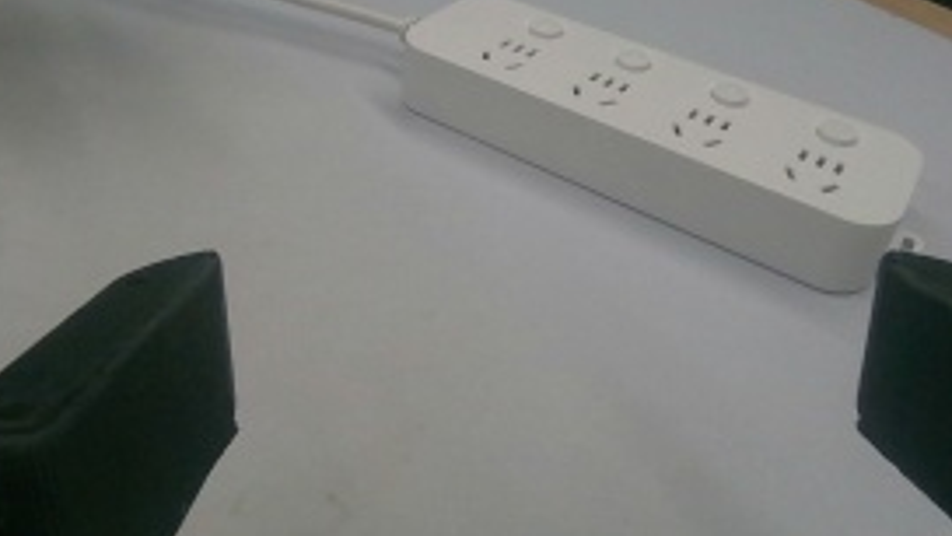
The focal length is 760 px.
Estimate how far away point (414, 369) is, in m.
0.22
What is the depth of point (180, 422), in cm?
8.0
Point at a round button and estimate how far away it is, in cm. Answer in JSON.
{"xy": [838, 134], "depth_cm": 27.5}
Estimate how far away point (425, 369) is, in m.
0.22
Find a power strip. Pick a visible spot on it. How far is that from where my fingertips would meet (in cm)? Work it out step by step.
Where the fingertips would meet: pixel (524, 282), depth ~ 11.2 cm
Power strip: pixel (789, 180), depth ~ 25.5 cm
Forward = object depth - fingertip depth = 25.5 - 11.2 = 14.3 cm
Right of the fingertips ~ 10.0 cm
Down from the fingertips ~ -2.6 cm
Distance = sqrt(forward**2 + right**2 + down**2) = sqrt(14.3**2 + 10.0**2 + (-2.6)**2) = 17.6 cm
